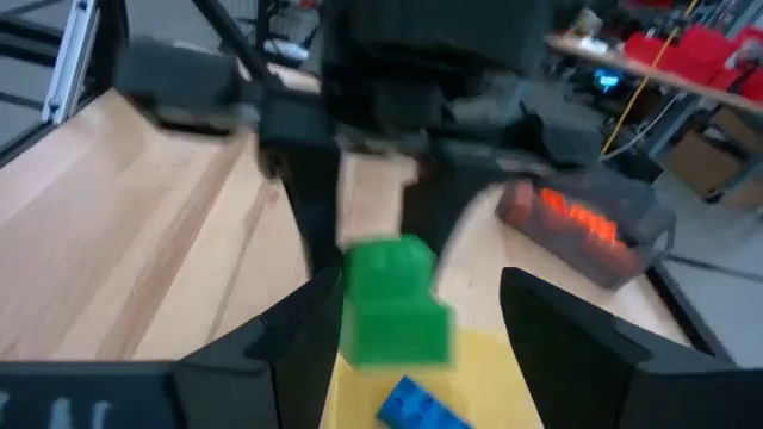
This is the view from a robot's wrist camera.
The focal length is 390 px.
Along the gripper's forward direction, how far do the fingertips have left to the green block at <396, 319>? around 7 mm
